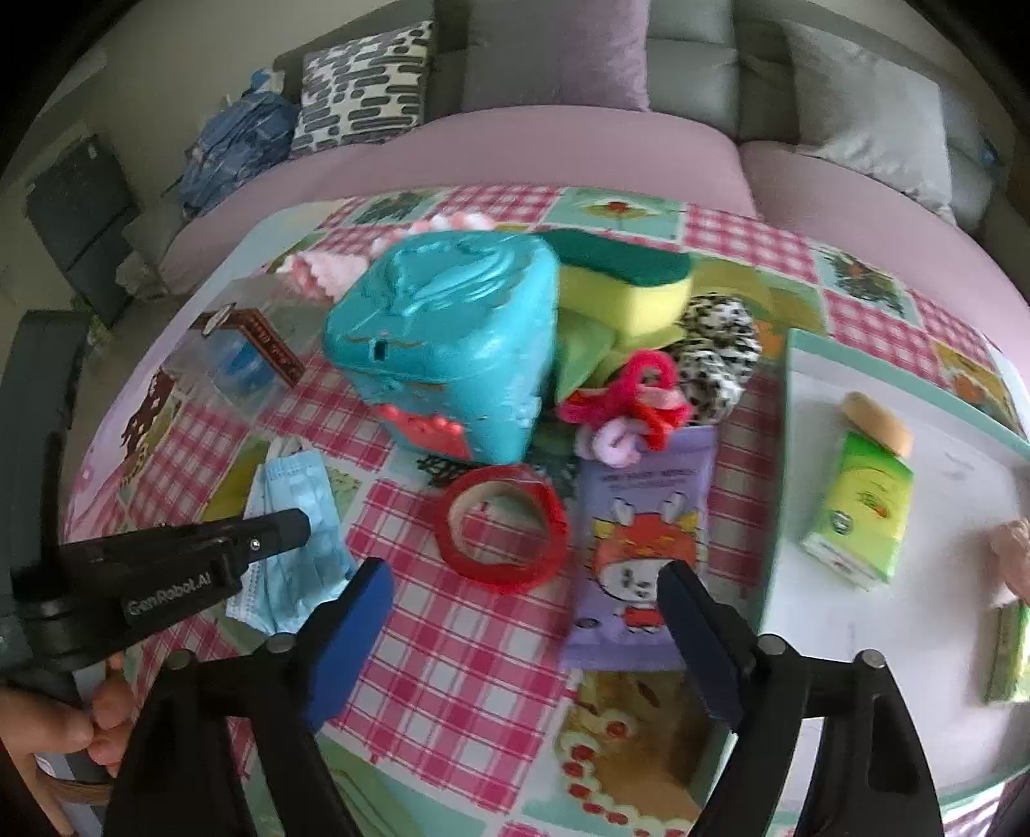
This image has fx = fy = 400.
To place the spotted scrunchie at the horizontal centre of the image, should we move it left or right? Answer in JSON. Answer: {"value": "left"}
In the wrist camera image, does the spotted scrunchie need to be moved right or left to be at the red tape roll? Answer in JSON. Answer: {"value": "left"}
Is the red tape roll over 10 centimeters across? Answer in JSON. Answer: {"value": false}
